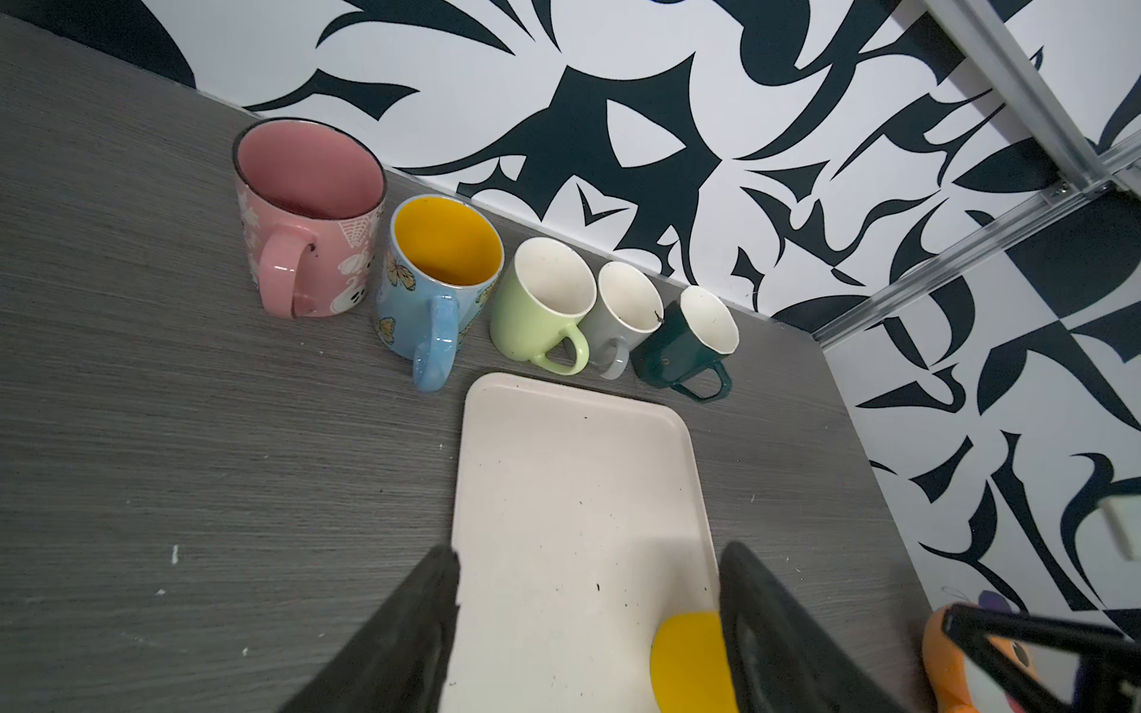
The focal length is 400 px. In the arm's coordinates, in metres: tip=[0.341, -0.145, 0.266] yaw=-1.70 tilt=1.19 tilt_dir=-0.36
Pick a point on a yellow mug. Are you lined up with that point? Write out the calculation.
Yellow mug: pixel (690, 663)
Going straight down, the gripper lands at: (394, 639)
Error right in the image ≈ 0.212 m
Error up in the image ≈ -0.013 m
Image right, in the arm's axes = (cos(yaw), sin(yaw)) = (cos(-1.70), sin(-1.70)) = (-0.129, -0.992)
Image up, in the arm's axes = (-sin(yaw), cos(yaw)) = (0.992, -0.129)
Move = error right · image right + error up · image up = 0.212 · (-0.129, -0.992) + (-0.013) · (0.992, -0.129) = (-0.040, -0.209) m
New position = tip + move = (0.341, -0.145) + (-0.040, -0.209) = (0.301, -0.354) m
Length of the move = √((-0.040)² + (-0.209)²) = 0.213 m
Lined up (within 0.02 m)? 0.213 ≥ 0.02, so no
